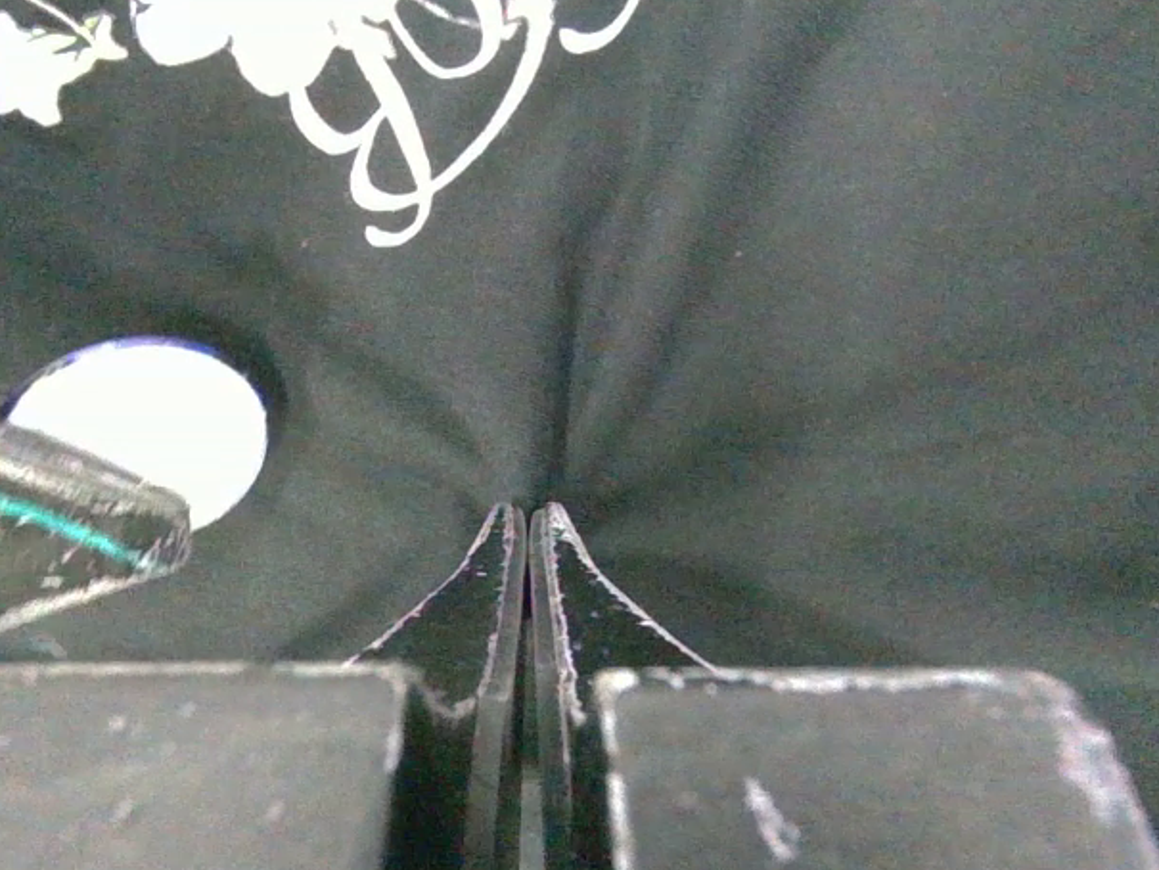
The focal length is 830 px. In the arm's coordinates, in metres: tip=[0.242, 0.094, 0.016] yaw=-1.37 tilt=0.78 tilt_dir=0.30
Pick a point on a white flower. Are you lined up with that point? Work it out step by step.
White flower: at (37, 58)
Where the gripper would land if it went straight down: (535, 508)
Error right in the picture ≈ -0.095 m
Error up in the picture ≈ 0.086 m
Picture right, in the arm's axes = (cos(yaw), sin(yaw)) = (cos(-1.37), sin(-1.37)) = (0.199, -0.980)
Picture up, in the arm's axes = (-sin(yaw), cos(yaw)) = (0.980, 0.199)
Move = error right * picture right + error up * picture up = -0.095 * (0.199, -0.980) + 0.086 * (0.980, 0.199) = (0.065, 0.110) m
Goal = tip + move = (0.242, 0.094) + (0.065, 0.110) = (0.307, 0.204) m
Distance to move = sqrt(0.065^2 + 0.110^2) = 0.128 m
Lined up (within 0.02 m)? 0.128 >= 0.02, so no
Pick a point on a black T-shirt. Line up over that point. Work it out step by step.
Black T-shirt: at (820, 265)
Where the gripper would land if it went straight down: (535, 508)
Error right in the picture ≈ 0.052 m
Error up in the picture ≈ 0.045 m
Picture right, in the arm's axes = (cos(yaw), sin(yaw)) = (cos(-1.37), sin(-1.37)) = (0.199, -0.980)
Picture up, in the arm's axes = (-sin(yaw), cos(yaw)) = (0.980, 0.199)
Move = error right * picture right + error up * picture up = 0.052 * (0.199, -0.980) + 0.045 * (0.980, 0.199) = (0.054, -0.042) m
Goal = tip + move = (0.242, 0.094) + (0.054, -0.042) = (0.296, 0.052) m
Distance to move = sqrt(0.054^2 + (-0.042)^2) = 0.068 m
Already lined up (within 0.02 m)? 0.068 >= 0.02, so no
